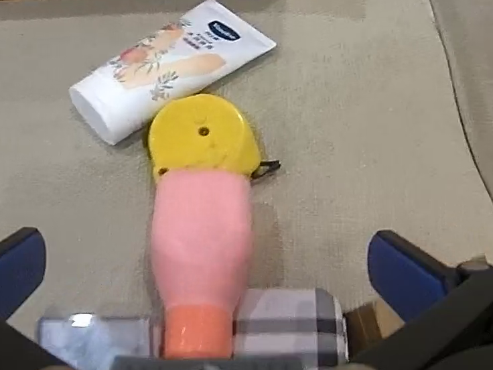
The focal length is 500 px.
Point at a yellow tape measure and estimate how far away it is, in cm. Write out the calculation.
Pixel: (203, 130)
Endpoints: (148, 136), (254, 136)
Apparent size = 254 - 148 = 106 px
Physical size ~ 5.2 cm
Depth = focal length * physical size / apparent size = 500 * 5.2 / 106 = 24.5 cm
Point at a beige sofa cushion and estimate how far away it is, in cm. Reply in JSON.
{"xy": [351, 100], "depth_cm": 29.0}
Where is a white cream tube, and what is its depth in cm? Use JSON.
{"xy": [210, 42], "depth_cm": 28.2}
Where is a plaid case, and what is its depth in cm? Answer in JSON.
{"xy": [300, 324], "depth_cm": 19.5}
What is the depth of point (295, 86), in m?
0.291
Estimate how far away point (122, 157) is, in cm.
26.2
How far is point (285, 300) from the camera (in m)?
0.207
